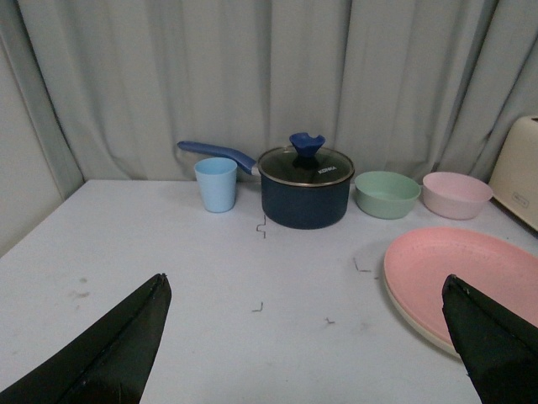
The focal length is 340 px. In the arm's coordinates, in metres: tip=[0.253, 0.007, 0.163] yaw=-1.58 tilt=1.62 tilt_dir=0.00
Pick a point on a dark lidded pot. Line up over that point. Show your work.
Dark lidded pot: at (304, 189)
Where the gripper would land: below the picture
Error right in the picture ≈ 0.050 m
Error up in the picture ≈ 0.401 m
Picture right, in the arm's axes = (cos(yaw), sin(yaw)) = (cos(-1.58), sin(-1.58)) = (-0.009, -1.000)
Picture up, in the arm's axes = (-sin(yaw), cos(yaw)) = (1.000, -0.009)
Move = error right × picture right + error up × picture up = 0.050 × (-0.009, -1.000) + 0.401 × (1.000, -0.009) = (0.401, -0.054) m
Target = tip + move = (0.253, 0.007) + (0.401, -0.054) = (0.654, -0.047) m
Distance to move = √(0.401² + (-0.054)²) = 0.405 m
Already lined up (within 0.02 m)? 0.405 ≥ 0.02, so no
